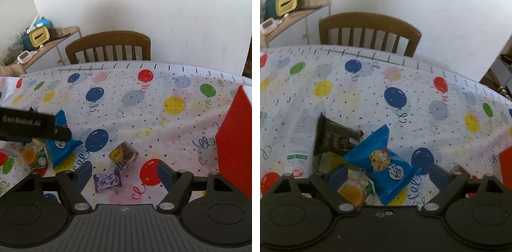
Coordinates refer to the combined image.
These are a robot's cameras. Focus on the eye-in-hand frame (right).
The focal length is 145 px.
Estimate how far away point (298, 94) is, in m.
0.230
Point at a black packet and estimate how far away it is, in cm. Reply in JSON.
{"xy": [334, 139], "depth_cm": 16.1}
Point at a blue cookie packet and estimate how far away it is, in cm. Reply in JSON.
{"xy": [385, 163], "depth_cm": 16.6}
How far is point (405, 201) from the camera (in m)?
0.182
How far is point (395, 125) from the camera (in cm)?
23.9
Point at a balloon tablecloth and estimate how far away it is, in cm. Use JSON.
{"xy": [412, 116], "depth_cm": 25.5}
